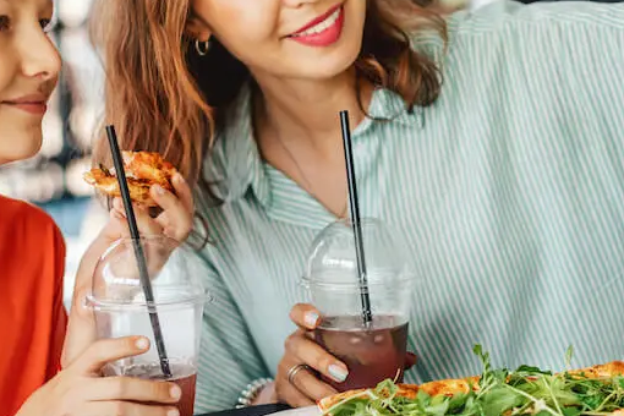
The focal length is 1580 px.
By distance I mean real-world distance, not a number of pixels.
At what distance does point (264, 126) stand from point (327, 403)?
65 centimetres

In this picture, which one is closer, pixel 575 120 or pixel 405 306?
pixel 405 306

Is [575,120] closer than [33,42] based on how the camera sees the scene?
No

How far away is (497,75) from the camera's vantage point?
1895 mm

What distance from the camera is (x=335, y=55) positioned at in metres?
1.73

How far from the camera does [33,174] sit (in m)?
7.38

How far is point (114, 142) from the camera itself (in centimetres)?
151

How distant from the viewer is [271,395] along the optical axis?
1.73m

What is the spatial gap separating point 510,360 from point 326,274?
383mm

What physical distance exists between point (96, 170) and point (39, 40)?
0.53 ft

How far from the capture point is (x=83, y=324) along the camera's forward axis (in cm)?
157

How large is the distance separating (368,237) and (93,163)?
433 millimetres

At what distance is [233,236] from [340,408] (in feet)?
1.87

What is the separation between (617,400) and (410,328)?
0.53 meters

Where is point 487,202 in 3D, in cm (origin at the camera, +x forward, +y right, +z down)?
(185, 21, -1)

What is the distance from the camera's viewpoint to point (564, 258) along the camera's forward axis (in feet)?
6.12

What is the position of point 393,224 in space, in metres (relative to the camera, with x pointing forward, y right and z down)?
(1.86, 0.10, 0.02)

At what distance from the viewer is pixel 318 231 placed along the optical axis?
188 centimetres

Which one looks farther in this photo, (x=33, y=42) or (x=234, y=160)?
(x=234, y=160)

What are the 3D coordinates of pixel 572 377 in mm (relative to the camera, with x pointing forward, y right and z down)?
(1386, 228, 149)

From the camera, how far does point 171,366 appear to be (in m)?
1.43
